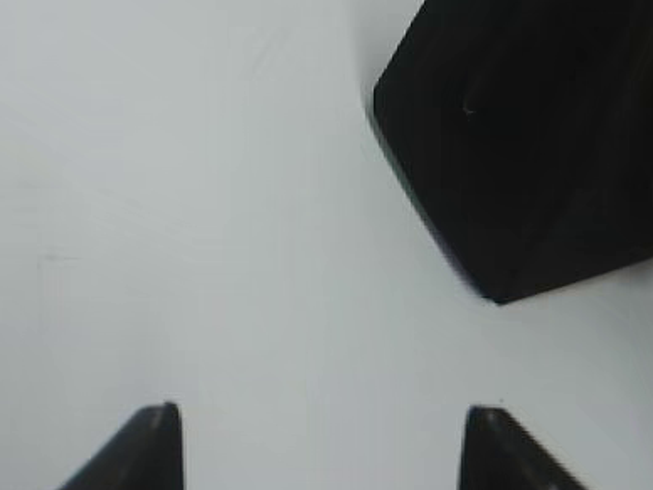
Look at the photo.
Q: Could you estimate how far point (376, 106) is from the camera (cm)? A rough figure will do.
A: 48 cm
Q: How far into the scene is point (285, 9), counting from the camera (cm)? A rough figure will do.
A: 53 cm
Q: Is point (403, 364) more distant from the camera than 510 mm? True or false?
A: False
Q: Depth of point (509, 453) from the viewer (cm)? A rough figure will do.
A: 10 cm
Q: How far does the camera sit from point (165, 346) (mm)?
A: 383 mm
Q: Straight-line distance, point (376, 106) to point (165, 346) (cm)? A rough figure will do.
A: 19 cm
